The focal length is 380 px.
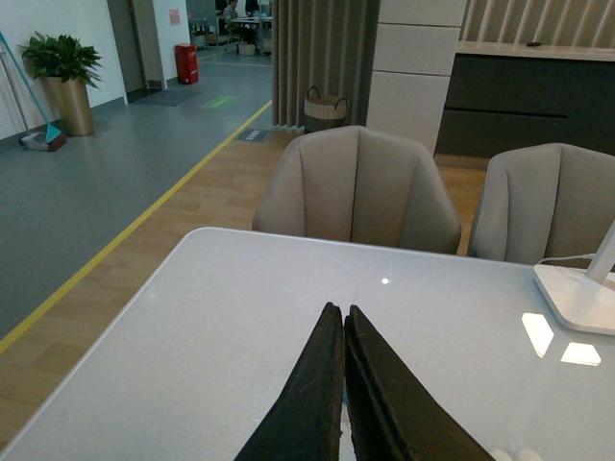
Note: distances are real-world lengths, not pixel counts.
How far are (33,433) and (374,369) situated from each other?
0.518m

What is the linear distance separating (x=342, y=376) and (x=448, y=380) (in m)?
0.505

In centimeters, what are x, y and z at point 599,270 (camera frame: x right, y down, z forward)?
(51.9, 6.1, 67.4)

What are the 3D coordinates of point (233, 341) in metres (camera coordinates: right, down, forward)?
(-0.106, 0.154, 0.561)

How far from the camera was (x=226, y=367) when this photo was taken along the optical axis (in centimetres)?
52.0

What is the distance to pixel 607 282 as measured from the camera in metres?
0.685

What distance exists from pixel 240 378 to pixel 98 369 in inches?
7.53

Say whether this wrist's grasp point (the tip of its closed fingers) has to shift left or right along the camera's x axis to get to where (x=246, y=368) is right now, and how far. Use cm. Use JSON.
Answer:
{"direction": "left", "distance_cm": 9.1}

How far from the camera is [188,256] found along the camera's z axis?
0.750 metres

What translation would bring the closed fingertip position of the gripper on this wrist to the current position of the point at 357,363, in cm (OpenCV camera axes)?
(0.2, 0.5, -2.4)

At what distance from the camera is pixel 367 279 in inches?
28.33

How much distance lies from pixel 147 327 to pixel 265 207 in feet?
1.275

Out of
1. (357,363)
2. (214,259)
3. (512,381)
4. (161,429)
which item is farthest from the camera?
(214,259)

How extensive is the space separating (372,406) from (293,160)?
2.660ft

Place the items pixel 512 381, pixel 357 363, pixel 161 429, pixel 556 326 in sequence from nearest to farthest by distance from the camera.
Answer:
pixel 357 363 → pixel 161 429 → pixel 512 381 → pixel 556 326

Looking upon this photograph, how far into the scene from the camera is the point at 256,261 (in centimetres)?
74.7

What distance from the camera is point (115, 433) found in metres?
0.432

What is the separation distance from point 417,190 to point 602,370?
44.7 centimetres

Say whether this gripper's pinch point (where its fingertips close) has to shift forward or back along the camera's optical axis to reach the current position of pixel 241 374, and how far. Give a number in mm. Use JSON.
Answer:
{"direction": "forward", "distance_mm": 410}

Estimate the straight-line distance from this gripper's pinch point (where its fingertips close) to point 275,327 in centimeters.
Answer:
50.6

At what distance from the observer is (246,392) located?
0.486 metres

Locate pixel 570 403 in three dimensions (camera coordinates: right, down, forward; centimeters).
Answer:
(33.9, 21.6, 48.8)

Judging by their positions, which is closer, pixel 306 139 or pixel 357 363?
pixel 357 363

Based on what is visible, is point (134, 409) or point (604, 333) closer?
point (134, 409)

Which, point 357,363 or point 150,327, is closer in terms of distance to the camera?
point 357,363

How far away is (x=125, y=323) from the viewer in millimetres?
583

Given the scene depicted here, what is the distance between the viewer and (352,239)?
93.2cm
